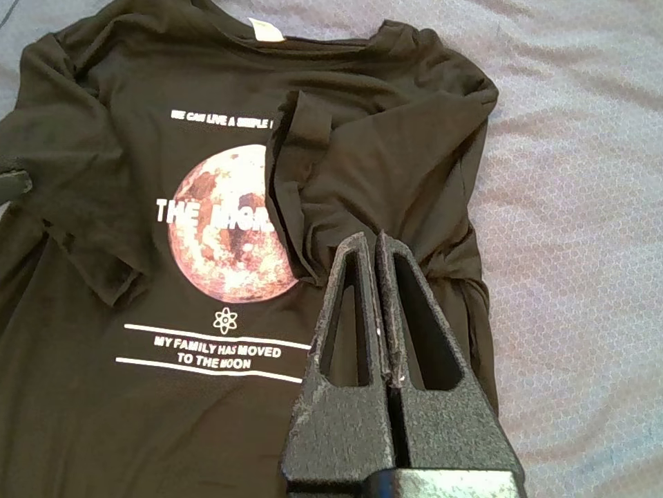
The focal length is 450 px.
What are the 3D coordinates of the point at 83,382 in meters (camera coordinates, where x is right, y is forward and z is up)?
(-0.195, 0.348, -0.105)

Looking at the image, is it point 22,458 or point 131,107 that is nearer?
point 22,458

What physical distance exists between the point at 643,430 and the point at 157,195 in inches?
17.36

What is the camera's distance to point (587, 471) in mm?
338

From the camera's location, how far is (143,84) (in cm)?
39.9

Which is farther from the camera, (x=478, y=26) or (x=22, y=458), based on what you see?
(x=478, y=26)

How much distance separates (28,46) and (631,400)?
1.966ft

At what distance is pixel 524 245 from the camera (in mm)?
381

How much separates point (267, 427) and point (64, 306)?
0.192 metres

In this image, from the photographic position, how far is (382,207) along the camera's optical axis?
1.235ft

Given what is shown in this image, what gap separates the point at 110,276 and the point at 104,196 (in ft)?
0.221

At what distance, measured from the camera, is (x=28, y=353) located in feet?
1.155

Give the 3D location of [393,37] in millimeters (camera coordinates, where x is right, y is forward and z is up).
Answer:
(56, 402, 191)

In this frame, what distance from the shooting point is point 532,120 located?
0.404 meters

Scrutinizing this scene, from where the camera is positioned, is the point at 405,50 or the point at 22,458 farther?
the point at 405,50

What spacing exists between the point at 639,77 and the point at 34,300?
1.874 ft

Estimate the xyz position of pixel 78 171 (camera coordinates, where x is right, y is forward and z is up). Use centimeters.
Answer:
(-20.7, 36.3, 6.3)

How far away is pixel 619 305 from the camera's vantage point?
369 mm

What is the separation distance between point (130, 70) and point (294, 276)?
0.242 m

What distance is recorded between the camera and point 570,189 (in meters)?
0.391

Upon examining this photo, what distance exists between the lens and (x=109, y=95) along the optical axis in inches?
15.62
